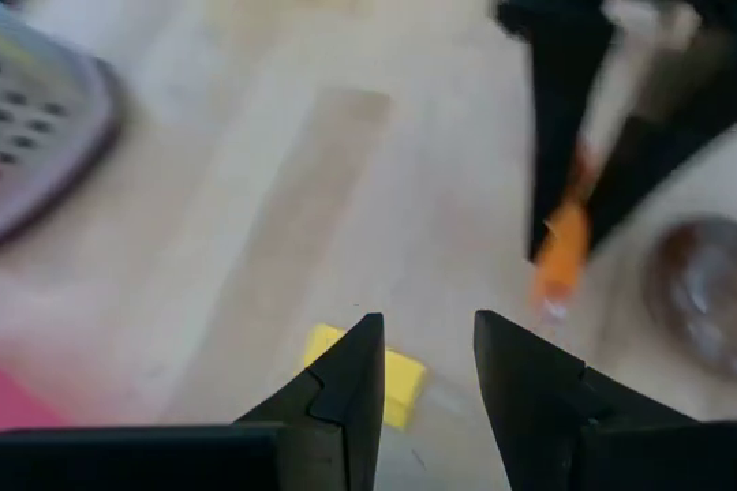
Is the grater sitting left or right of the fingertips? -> Left
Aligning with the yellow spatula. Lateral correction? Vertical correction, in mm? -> Left by 4 mm and down by 71 mm
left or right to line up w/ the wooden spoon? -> Right
